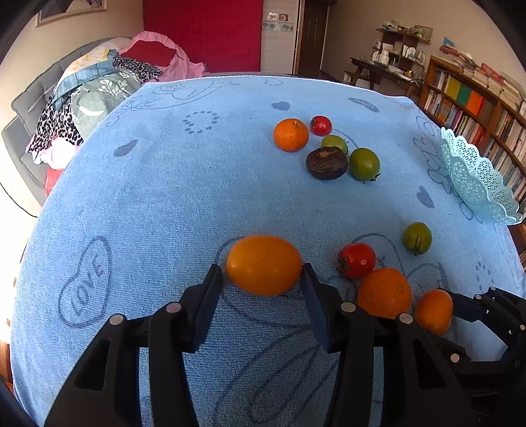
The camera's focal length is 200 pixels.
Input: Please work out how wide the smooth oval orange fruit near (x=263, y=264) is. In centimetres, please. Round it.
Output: 4 cm
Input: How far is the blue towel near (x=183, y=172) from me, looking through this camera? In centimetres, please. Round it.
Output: Somewhere near 18 cm.
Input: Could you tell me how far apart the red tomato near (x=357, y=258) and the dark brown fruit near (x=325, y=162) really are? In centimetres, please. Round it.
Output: 10 cm or so.
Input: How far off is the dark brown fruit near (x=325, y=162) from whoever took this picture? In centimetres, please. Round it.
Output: Somewhere near 18 cm.
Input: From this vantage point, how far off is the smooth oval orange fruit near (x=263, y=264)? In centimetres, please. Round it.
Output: It's about 10 cm away.
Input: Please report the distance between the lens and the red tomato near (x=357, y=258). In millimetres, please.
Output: It's about 122 mm away.
